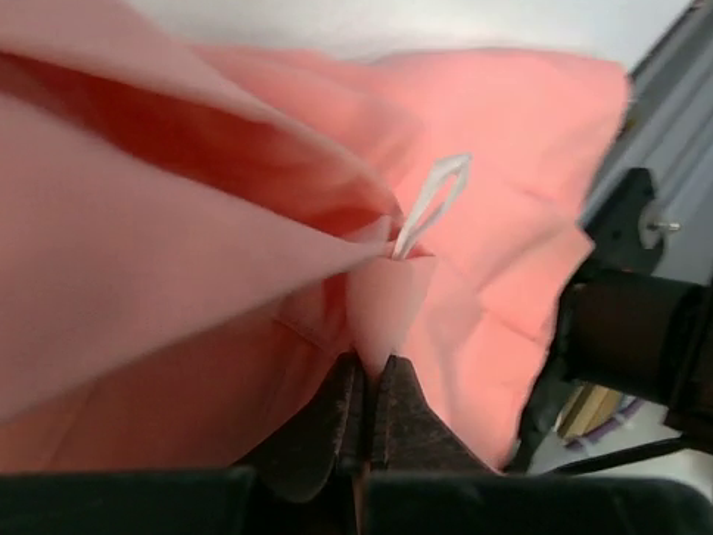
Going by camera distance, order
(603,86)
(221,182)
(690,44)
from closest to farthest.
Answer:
(221,182) → (603,86) → (690,44)

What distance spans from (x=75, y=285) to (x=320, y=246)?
0.196 feet

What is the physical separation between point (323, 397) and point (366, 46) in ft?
0.463

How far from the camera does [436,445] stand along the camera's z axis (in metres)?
0.084

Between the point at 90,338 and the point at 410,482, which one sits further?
the point at 90,338

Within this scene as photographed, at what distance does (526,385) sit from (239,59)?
20.1 centimetres

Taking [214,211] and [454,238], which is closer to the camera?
[214,211]

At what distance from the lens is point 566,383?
0.991ft

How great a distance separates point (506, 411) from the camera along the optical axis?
0.275 m

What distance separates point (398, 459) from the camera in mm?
79

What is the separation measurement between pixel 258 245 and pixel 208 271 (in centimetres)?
1.5

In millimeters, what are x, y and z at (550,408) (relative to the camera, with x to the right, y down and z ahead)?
(104, 76, 299)

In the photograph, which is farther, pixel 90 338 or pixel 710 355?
pixel 710 355

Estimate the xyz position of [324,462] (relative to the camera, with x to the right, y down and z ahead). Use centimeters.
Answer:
(-0.4, 2.7, 8.0)

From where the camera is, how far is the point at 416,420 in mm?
96

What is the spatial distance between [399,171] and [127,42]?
3.80 inches

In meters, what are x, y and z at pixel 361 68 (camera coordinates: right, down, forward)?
(0.002, -0.067, 0.199)

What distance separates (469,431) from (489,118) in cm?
13.8

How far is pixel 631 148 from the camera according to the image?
332 mm

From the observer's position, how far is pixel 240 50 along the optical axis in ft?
0.567

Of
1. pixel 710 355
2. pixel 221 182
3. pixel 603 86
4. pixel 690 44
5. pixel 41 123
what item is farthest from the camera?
pixel 690 44

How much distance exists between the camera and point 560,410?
310mm

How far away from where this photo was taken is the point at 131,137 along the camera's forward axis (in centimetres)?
15.0
